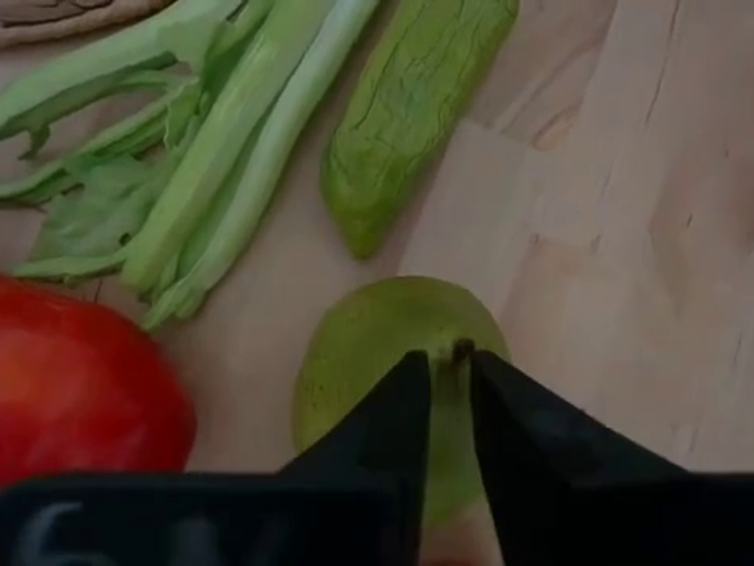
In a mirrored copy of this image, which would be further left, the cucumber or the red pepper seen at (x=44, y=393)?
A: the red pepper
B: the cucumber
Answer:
B: the cucumber
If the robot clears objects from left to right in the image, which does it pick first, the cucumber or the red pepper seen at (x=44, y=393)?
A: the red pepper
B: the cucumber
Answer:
A: the red pepper
